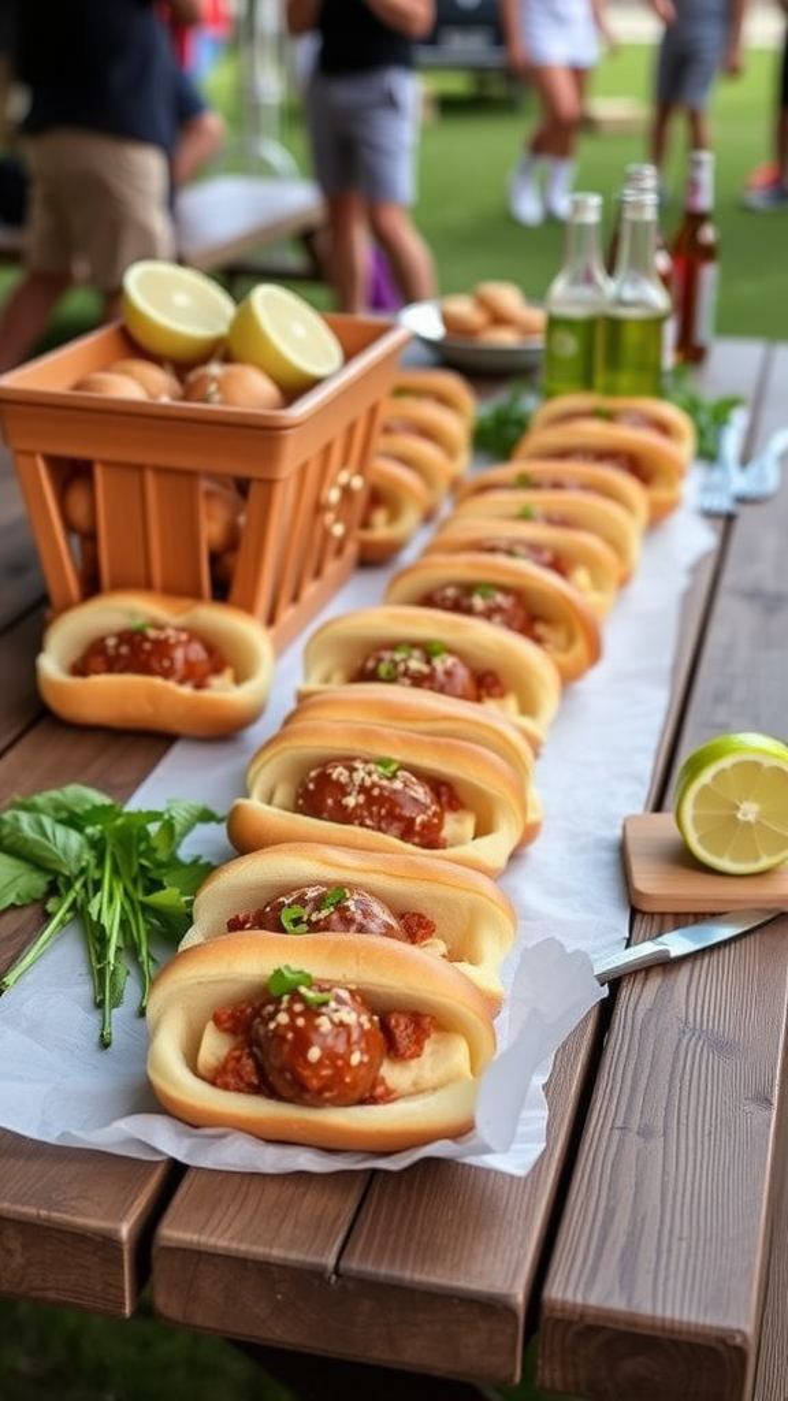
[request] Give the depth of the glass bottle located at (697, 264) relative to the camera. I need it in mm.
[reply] 2342 mm
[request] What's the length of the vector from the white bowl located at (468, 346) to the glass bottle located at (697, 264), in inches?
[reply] 9.0 in
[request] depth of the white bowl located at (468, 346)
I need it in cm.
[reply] 229.8 cm
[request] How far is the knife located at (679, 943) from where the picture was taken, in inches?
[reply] 54.7 in
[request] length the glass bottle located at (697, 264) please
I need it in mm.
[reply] 192 mm
